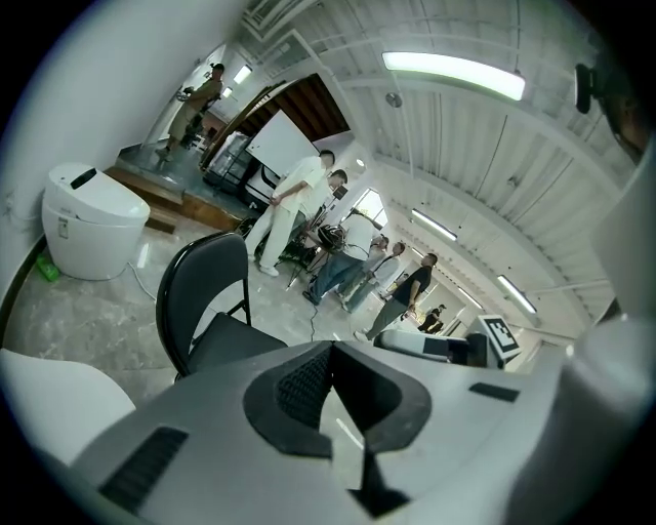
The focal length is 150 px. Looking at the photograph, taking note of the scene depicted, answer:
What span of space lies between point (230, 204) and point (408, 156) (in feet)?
10.663

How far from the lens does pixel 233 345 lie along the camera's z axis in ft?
1.719

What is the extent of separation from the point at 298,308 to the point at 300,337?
1.546 feet

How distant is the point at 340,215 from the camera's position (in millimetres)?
3547

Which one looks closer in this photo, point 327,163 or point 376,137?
point 327,163

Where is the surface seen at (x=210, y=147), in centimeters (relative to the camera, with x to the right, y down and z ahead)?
(-287.3, -280.2, 258.5)

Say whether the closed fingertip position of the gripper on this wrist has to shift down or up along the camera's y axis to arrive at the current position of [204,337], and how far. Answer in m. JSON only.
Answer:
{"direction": "down", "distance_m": 0.226}

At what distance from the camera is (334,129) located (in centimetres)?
264.9

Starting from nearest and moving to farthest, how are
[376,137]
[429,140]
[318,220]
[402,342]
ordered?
1. [402,342]
2. [429,140]
3. [376,137]
4. [318,220]

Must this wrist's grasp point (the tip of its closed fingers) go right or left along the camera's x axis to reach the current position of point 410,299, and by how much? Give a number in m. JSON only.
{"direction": "right", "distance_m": 1.117}

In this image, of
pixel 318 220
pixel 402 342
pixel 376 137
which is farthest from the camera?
pixel 318 220

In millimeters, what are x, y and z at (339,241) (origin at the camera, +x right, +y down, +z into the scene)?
(117, -317, 2102)

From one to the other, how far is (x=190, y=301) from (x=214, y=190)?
9.464 feet

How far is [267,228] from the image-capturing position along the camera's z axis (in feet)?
5.850

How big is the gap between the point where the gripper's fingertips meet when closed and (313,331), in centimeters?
171.1

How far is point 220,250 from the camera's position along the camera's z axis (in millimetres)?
366

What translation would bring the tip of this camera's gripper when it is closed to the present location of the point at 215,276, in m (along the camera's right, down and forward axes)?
(-0.323, -0.021, 0.255)

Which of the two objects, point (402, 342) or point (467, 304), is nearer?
point (402, 342)

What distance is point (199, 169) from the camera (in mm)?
2464

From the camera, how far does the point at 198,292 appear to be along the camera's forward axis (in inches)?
11.61

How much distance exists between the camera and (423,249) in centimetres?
459.6

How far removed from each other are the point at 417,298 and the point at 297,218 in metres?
2.074

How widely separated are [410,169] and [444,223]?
186.0cm

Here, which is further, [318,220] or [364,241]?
[318,220]

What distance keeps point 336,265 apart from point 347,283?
1.358 meters

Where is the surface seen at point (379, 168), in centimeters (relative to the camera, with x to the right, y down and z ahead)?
(113.8, -225.7, 320.8)

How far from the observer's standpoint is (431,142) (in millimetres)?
1662
